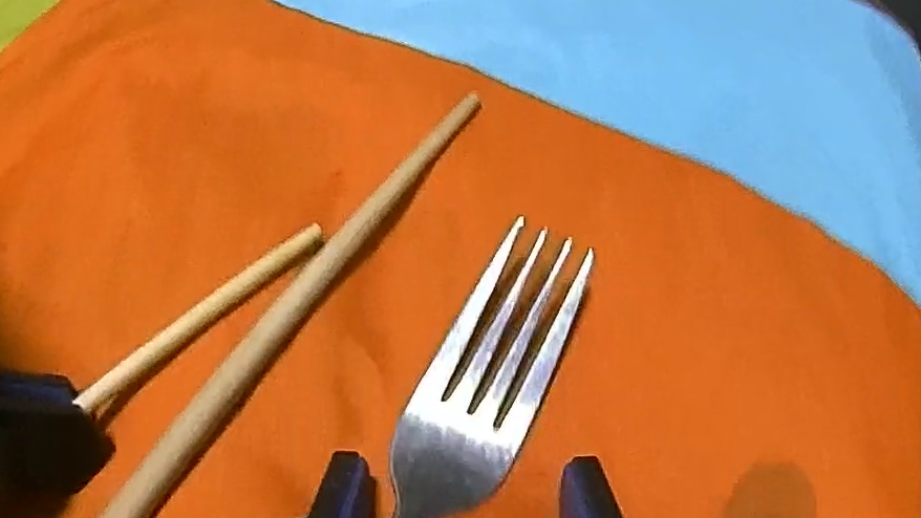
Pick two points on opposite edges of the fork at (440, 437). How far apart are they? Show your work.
Real span ≈ 2.4 cm
Edges: (401, 417), (508, 471)
Apparent span = √((508 - 401)² + (471 - 417)²) = 120 px
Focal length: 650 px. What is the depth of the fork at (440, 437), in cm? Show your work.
Distance from the camera = focal length × real span / apparent span = 650 × 2.4 / 120 = 13.0 cm
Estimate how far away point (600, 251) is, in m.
0.15
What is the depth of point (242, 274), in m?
0.14
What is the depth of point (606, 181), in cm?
16.8
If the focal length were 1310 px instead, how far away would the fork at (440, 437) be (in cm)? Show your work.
Distance from the camera = focal length × real span / apparent span = 1310 × 2.4 / 120 = 26.2 cm
